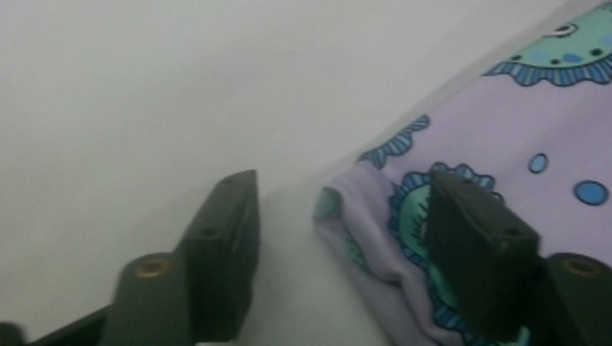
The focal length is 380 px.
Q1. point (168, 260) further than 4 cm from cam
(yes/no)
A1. Yes.

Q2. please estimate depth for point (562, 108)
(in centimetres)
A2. About 10.3 cm.

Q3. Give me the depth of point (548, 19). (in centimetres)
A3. About 15.7 cm.

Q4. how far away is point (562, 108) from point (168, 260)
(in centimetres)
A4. About 10.8 cm.

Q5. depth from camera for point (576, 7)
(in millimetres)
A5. About 162 mm.

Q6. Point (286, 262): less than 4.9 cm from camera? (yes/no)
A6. No.

